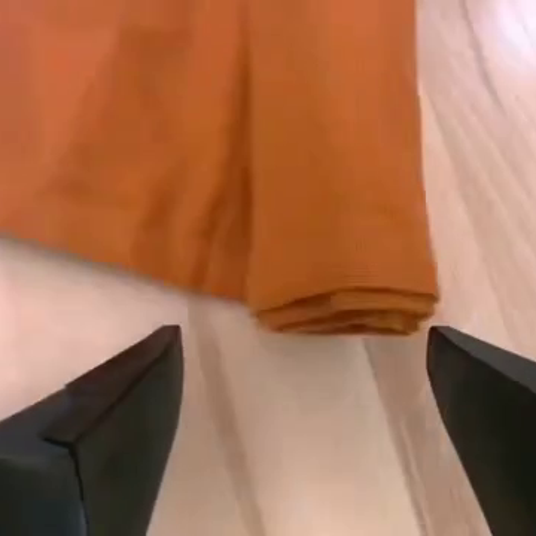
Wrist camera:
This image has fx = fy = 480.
move to the fabric near (174, 139) in tool frame:
Left: 1 in, up: 2 in and forward: 2 in.
